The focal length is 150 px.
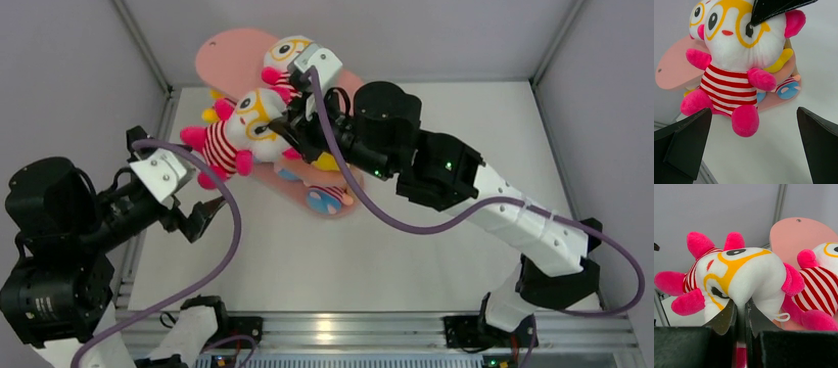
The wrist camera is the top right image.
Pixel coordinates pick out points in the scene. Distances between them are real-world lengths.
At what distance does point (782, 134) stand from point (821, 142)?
506 mm

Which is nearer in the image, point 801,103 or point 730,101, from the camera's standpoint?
point 730,101

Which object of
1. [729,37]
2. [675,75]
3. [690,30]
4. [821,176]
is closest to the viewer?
[821,176]

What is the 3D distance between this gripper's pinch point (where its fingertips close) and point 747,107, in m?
0.042

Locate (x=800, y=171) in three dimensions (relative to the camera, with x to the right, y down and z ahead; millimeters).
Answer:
(186, 272, 496)

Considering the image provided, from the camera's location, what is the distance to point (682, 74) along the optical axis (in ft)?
1.293

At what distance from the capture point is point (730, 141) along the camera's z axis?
2.150ft

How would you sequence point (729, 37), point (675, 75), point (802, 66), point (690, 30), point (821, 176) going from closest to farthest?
point (821, 176)
point (729, 37)
point (690, 30)
point (675, 75)
point (802, 66)

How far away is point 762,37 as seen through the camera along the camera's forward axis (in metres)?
0.178

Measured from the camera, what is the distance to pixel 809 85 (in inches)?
23.71

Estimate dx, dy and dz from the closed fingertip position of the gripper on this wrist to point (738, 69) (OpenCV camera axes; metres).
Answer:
(-0.016, -0.047, 0.031)

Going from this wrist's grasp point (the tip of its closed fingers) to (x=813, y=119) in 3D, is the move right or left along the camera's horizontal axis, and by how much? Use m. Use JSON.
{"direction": "right", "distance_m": 0.041}

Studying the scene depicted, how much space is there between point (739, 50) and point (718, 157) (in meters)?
0.595

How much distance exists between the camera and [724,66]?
17.6 cm

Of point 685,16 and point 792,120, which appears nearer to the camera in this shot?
point 792,120

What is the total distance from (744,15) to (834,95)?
0.518 metres

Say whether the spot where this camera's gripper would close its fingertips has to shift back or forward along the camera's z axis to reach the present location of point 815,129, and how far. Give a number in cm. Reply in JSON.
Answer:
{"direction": "back", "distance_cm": 4.7}

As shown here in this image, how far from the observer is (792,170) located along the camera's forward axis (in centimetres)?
50.7

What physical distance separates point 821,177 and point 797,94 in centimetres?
54.0

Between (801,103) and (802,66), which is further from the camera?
(802,66)

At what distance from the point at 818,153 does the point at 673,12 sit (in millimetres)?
719

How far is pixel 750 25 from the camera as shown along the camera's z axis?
0.169m

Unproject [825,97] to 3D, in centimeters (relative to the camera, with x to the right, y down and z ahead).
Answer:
(30.5, 2.0, 55.6)

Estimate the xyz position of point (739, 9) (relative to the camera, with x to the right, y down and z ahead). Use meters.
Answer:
(-0.007, -0.086, 0.156)

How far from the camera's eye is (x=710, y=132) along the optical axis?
719 mm

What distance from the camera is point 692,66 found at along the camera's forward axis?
389mm

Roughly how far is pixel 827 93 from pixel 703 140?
0.557 m
